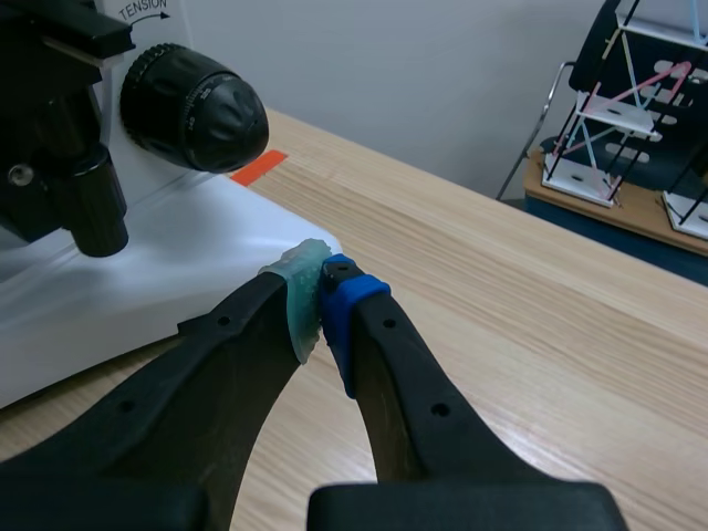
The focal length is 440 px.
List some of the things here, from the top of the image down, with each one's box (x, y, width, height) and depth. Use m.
- white microscope: [0, 0, 340, 407]; 0.191 m
- black chair: [497, 0, 211, 200]; 0.851 m
- orange tape strip: [230, 150, 58, 36]; 0.418 m

